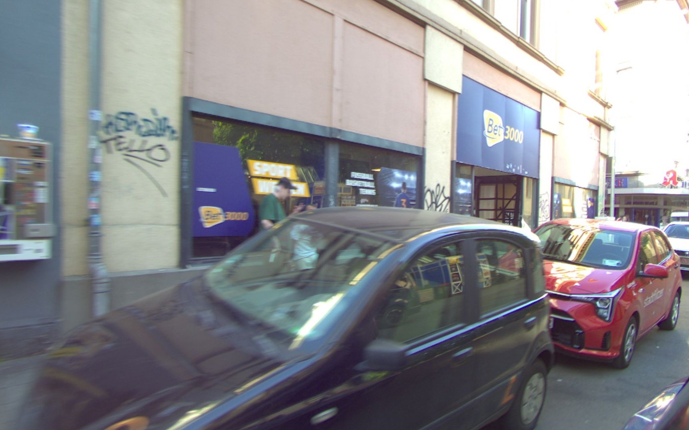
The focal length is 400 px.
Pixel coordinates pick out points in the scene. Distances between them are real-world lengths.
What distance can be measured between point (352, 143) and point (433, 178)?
2383 millimetres

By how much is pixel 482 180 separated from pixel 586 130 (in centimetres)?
533

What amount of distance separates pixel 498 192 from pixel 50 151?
35.6 ft

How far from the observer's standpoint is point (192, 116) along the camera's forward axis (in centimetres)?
467

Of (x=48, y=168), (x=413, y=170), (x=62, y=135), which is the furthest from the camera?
(x=413, y=170)

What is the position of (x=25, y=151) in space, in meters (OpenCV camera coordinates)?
(-2.76, -0.53, 3.32)

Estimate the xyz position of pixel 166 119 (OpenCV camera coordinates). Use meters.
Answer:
(-2.03, -1.05, 4.46)

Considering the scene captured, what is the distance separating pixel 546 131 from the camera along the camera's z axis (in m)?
12.0

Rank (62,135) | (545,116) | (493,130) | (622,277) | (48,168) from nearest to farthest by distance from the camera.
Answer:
(48,168), (62,135), (622,277), (493,130), (545,116)

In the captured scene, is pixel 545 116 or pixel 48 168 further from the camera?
pixel 545 116

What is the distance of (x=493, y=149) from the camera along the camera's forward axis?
9683 millimetres

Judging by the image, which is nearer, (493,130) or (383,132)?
(383,132)

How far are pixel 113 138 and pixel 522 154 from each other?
9.81 meters

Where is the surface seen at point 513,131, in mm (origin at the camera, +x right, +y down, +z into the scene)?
(4316, -2070, 10386)

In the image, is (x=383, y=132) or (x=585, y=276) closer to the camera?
(x=585, y=276)

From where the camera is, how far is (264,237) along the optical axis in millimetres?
2635

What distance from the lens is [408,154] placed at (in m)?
7.68

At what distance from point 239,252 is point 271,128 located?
3.28 meters

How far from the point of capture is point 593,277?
4.29 meters

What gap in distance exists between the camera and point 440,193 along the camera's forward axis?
27.1ft

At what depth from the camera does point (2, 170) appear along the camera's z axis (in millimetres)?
3250

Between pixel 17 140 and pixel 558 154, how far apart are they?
43.6 ft

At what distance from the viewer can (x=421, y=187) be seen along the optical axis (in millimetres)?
7809
